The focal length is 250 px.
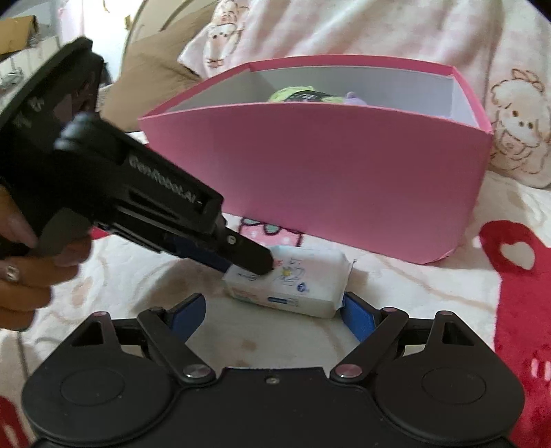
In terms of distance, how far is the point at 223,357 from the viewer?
13.7 cm

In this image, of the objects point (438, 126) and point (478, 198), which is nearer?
point (438, 126)

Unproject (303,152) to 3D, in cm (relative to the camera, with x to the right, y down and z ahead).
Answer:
(1.8, -5.1, 14.8)

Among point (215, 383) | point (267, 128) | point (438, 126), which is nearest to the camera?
point (215, 383)

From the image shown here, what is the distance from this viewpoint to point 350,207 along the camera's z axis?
0.160 metres

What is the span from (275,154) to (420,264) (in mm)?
124

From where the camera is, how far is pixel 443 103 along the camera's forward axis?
0.217 m

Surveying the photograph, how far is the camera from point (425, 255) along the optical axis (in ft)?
0.498

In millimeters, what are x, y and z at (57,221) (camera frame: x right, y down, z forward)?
(-103, -8, 90)

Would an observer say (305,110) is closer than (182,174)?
No

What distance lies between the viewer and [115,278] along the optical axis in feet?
0.650

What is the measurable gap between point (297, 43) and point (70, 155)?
0.356m

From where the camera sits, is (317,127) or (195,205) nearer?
(195,205)

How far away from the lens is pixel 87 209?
0.340 ft

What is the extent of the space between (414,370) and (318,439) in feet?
0.095

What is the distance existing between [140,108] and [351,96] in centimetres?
51.5

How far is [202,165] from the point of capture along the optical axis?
0.207 meters

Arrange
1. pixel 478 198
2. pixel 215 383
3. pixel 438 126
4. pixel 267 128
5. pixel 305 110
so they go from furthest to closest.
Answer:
pixel 478 198 → pixel 267 128 → pixel 305 110 → pixel 438 126 → pixel 215 383

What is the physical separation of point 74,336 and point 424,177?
0.551ft

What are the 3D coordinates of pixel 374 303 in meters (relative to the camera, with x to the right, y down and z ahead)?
(0.062, 0.040, 0.146)

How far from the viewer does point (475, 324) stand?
0.112 meters

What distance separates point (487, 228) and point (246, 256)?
19.5 centimetres

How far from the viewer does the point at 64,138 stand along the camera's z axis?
0.221ft
